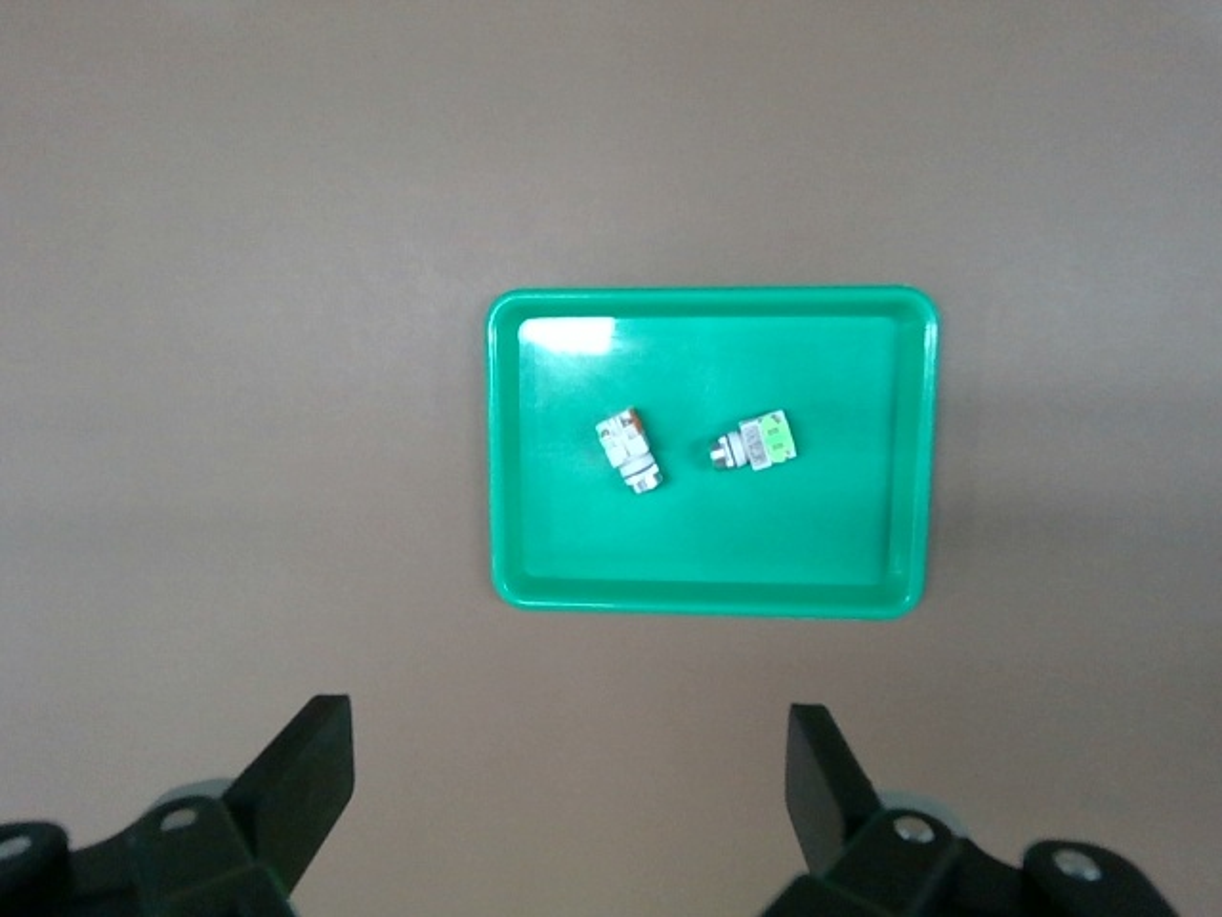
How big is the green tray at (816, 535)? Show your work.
Physical size ~ 33.6 cm
Opposite edges: (489, 452), (930, 452)
Size in the image = 930 - 489 = 441 px
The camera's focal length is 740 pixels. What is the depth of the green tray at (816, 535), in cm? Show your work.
Distance = focal length * physical size / size in the image = 740 * 33.6 / 441 = 56.4 cm
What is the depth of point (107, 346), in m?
0.62
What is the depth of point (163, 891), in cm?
8.7
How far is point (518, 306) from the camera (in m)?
0.56
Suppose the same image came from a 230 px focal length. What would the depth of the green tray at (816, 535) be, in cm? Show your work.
Distance = focal length * physical size / size in the image = 230 * 33.6 / 441 = 17.5 cm
